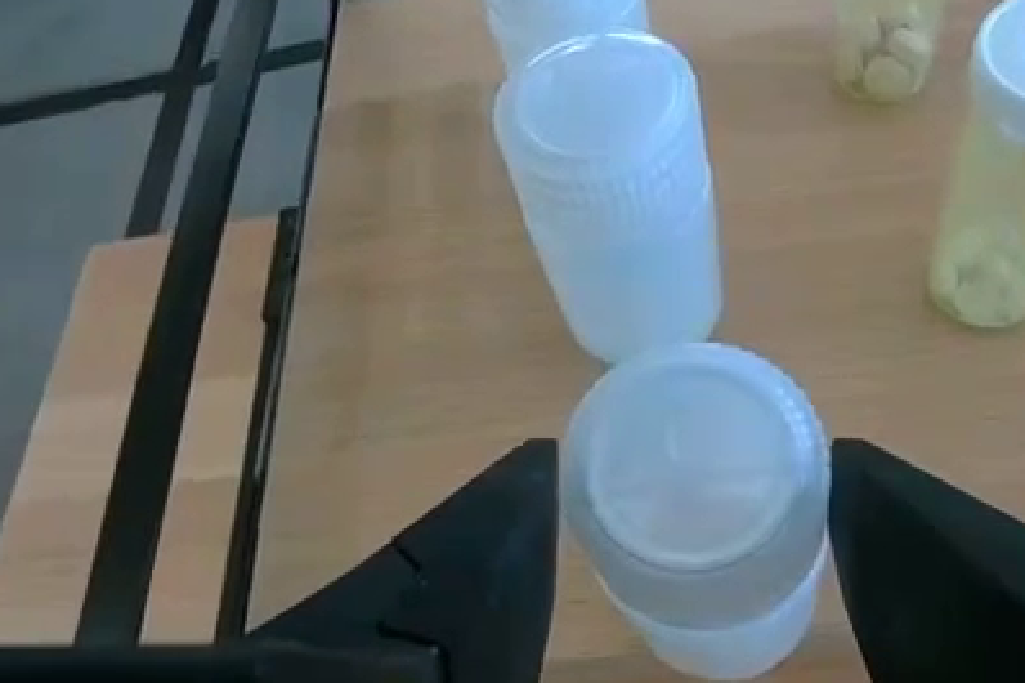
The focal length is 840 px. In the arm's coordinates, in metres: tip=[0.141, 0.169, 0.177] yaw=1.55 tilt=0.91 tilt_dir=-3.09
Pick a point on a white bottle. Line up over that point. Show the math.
White bottle: at (691, 501)
Spot straight below the gripper: (689, 485)
Error right in the picture ≈ 0.000 m
Error up in the picture ≈ -0.009 m
Picture right, in the arm's axes = (cos(yaw), sin(yaw)) = (cos(1.55), sin(1.55)) = (0.021, 1.000)
Picture up, in the arm's axes = (-sin(yaw), cos(yaw)) = (-1.000, 0.021)
Move = error right · picture right + error up · picture up = 0.000 · (0.021, 1.000) + (-0.009) · (-1.000, 0.021) = (0.009, 0.000) m
Goal = tip + move = (0.141, 0.169) + (0.009, 0.000) = (0.150, 0.169) m
Distance to move = √(0.009² + 0.000²) = 0.009 m
Lined up before moving (within 0.02 m)? 0.009 < 0.02, so yes
